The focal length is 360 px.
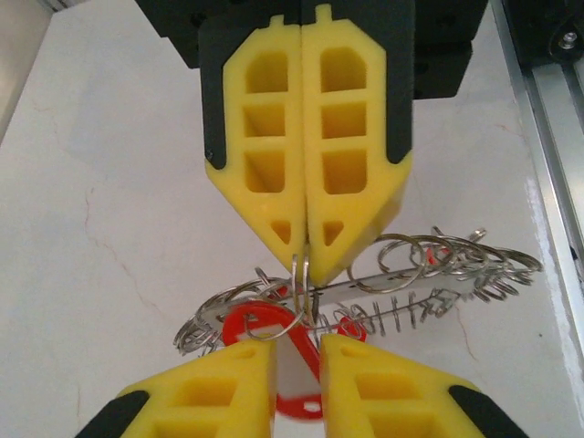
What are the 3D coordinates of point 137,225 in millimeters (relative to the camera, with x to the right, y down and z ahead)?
(-173, 8, 399)

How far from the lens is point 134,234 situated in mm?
396

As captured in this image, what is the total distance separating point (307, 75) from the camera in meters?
0.084

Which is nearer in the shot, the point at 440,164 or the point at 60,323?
the point at 440,164

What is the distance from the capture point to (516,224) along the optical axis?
0.272 meters

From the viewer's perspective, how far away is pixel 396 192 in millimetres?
83

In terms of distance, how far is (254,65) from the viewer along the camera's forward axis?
0.088 meters

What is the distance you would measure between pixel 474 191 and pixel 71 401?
41.7 cm

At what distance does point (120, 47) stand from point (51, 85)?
0.137m

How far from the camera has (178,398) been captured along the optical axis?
0.207ft

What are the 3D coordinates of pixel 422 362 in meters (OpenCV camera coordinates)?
(0.095, 0.105, 0.259)

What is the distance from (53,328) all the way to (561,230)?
486mm

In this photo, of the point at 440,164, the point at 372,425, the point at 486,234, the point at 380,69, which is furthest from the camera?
the point at 440,164

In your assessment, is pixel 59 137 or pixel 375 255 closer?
pixel 375 255

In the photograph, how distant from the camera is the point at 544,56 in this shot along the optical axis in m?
0.305

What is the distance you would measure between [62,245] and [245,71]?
1.433 feet

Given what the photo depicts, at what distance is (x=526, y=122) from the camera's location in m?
0.298

